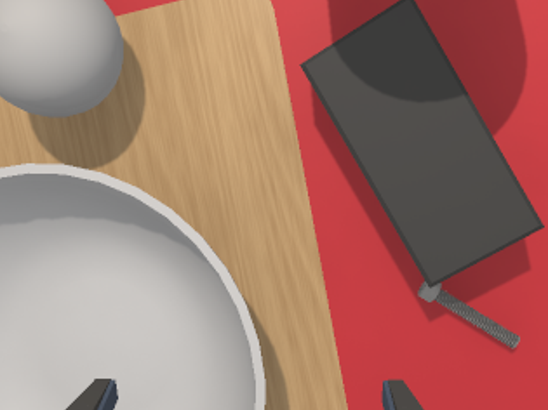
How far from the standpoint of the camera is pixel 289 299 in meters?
0.205

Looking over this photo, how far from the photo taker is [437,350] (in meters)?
0.197

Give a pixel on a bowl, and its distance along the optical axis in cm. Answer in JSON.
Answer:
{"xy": [37, 332], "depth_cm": 22.0}

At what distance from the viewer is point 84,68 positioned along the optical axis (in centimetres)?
17.7

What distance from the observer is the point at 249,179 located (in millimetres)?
205

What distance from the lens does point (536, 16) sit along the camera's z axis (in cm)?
18.5

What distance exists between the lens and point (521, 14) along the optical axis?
0.186m

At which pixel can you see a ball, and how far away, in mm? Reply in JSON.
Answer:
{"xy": [46, 42], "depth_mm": 169}

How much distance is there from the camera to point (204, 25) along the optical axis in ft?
0.672

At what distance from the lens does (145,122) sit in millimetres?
211

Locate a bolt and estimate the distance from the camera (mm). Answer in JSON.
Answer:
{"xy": [468, 313], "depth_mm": 188}

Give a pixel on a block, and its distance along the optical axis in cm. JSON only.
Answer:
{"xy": [421, 143], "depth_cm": 16.5}
